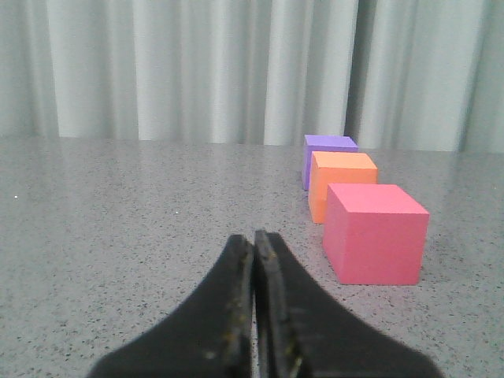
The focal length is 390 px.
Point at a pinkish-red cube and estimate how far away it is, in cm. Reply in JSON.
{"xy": [375, 228], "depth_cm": 28.3}
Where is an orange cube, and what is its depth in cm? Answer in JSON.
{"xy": [331, 167], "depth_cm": 37.8}
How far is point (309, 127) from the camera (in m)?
0.731
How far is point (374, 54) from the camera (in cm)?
67.2
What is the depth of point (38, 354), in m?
0.220
